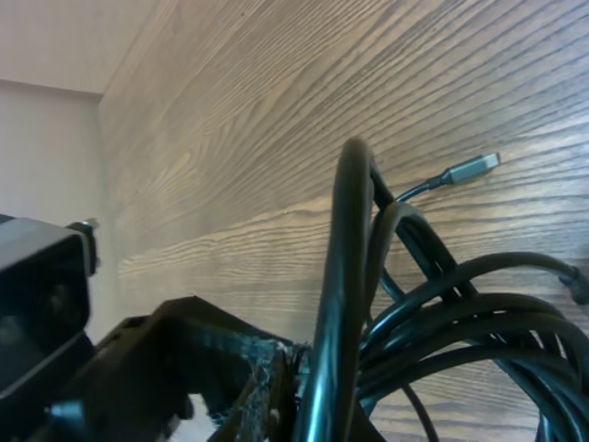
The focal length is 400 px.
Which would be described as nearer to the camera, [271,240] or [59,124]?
[271,240]

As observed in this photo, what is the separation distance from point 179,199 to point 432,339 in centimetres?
54.9

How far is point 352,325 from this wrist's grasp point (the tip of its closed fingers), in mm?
41

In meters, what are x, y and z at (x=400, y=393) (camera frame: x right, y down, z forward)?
(0.081, 0.132, 0.302)

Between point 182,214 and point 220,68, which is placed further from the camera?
point 182,214

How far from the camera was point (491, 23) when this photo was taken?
22.9cm

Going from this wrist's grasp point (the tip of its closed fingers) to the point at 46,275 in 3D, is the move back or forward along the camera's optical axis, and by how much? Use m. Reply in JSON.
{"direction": "forward", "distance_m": 0.034}

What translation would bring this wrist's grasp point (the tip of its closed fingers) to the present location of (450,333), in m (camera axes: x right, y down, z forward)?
(0.038, -0.005, 0.009)

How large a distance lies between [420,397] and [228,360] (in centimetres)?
18.0

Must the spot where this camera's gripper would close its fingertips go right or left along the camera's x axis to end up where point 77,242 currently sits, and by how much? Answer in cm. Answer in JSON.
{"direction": "left", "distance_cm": 7.8}

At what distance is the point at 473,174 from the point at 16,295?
0.236 m

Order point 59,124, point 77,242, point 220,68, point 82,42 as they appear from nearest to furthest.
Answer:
point 77,242 → point 220,68 → point 82,42 → point 59,124

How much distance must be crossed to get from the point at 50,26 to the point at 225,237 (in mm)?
487

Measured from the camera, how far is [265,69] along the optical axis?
1.338 feet

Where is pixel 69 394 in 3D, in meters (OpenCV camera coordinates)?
(-0.078, 0.060, 0.140)

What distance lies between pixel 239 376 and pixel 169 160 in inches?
20.02

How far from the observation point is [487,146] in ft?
0.774

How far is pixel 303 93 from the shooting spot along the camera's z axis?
365 millimetres

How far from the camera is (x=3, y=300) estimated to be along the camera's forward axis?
0.116 metres

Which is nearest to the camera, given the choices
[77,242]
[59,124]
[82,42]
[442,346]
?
[442,346]

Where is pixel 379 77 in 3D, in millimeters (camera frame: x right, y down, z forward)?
(64, -107, 295)

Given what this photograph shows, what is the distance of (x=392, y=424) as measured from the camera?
312mm

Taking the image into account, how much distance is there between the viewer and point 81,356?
154 mm

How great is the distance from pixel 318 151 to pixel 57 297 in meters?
0.257

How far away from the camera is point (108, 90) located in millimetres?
874

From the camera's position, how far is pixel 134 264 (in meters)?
0.813

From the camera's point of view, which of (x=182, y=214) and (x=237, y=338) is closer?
(x=237, y=338)
